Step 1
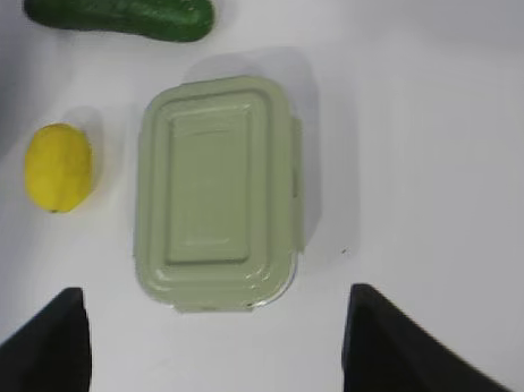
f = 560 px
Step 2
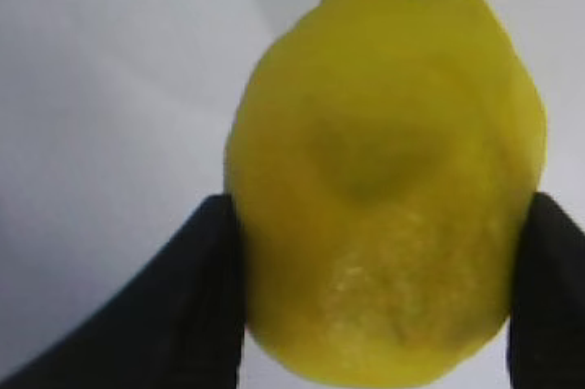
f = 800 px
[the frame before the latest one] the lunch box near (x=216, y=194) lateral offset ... right 0.6 centimeters
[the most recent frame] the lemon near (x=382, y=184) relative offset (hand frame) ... right 0.1 centimeters / up 1.9 centimeters / back 1.3 centimeters
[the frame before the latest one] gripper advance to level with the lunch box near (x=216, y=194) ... 20.9 centimeters
